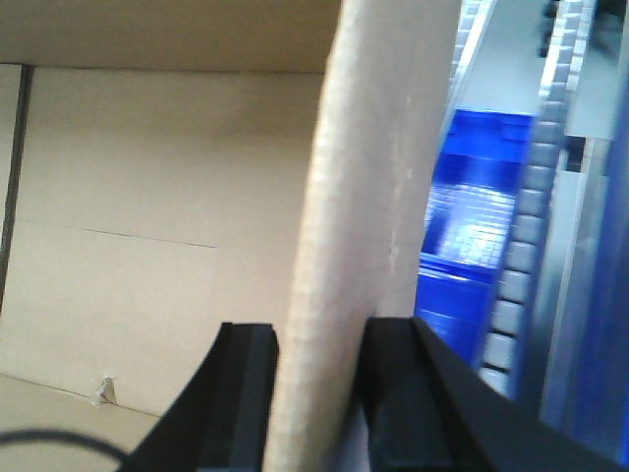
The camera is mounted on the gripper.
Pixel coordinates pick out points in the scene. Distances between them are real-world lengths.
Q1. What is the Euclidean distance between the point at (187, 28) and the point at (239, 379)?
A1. 24.1 cm

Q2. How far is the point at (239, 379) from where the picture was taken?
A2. 8.9 cm

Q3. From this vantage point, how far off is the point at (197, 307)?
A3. 35.1 cm

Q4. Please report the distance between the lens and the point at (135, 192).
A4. 37.7 cm

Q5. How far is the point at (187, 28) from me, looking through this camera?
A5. 27.8 cm

